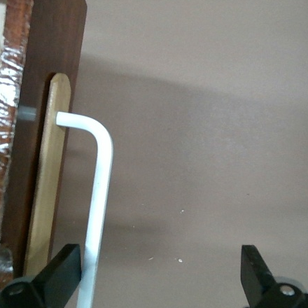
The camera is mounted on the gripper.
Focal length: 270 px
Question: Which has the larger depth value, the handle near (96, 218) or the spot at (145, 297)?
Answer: The spot at (145, 297)

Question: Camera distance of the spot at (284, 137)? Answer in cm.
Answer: 29.7 cm

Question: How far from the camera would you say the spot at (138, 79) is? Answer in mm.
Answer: 301 mm

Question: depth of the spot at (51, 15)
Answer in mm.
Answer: 131 mm

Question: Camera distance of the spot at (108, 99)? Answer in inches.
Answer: 11.9 in

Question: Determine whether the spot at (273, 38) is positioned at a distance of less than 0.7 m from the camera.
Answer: Yes

